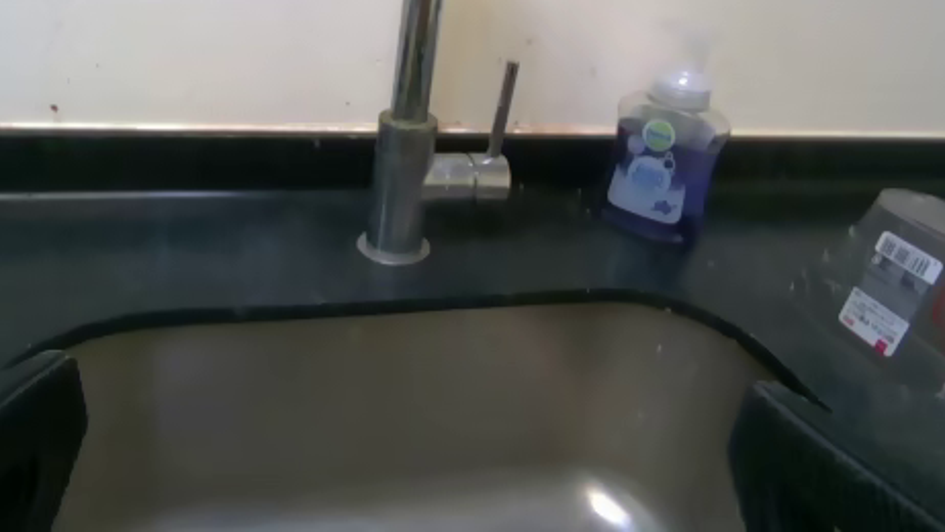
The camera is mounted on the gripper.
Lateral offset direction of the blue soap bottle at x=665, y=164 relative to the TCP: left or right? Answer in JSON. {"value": "right"}
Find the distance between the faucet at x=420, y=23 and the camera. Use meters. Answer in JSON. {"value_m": 0.384}
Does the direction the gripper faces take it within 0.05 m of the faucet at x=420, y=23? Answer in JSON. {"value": true}
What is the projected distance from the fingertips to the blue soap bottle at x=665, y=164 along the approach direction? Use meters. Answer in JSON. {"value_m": 0.367}
